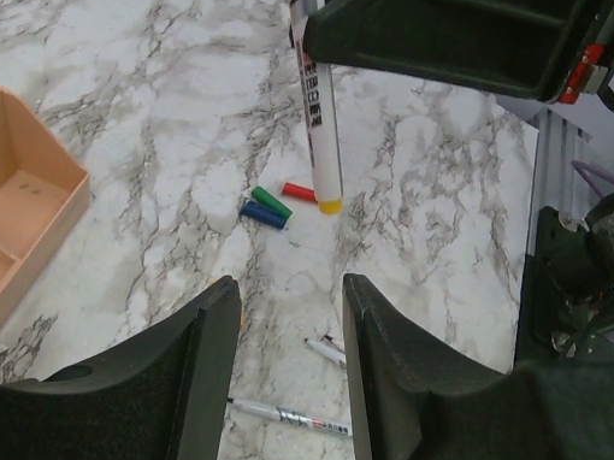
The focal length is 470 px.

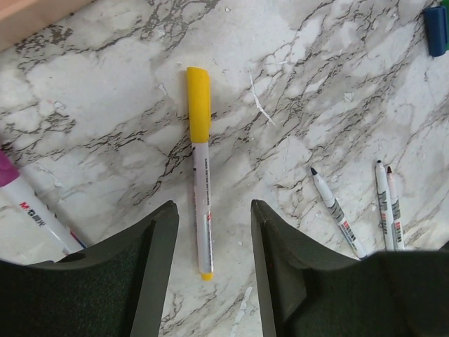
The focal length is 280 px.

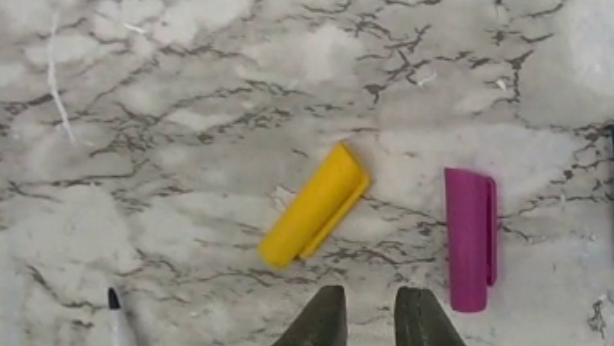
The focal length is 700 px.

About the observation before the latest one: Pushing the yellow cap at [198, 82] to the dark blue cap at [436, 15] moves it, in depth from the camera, farther
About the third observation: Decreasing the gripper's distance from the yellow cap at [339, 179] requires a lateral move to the left.
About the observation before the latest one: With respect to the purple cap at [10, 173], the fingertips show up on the right side of the frame.
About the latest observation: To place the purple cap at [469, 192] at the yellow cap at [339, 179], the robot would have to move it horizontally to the left in the image.
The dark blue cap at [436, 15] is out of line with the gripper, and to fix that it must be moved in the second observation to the left.
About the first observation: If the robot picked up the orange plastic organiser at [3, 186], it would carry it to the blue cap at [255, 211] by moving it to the right in the frame.
